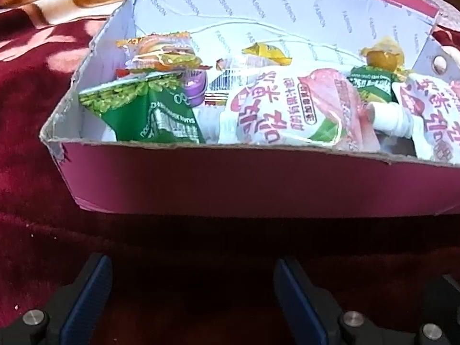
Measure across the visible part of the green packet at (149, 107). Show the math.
Real span ≈ 5.1 cm
Endpoints: (85, 107), (190, 107)
Apparent span = 190 - 85 = 105 px
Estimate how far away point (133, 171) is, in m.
0.108
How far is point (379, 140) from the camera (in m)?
0.130
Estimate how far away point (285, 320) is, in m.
0.110
